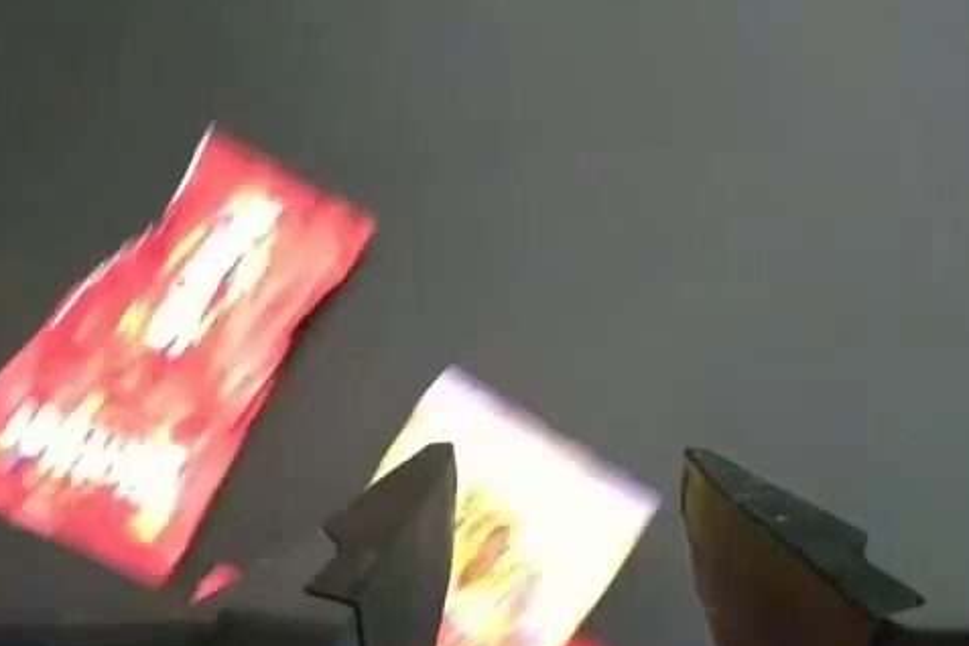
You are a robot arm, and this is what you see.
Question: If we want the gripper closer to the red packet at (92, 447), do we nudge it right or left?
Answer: left

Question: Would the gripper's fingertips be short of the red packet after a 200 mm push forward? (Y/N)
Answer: N

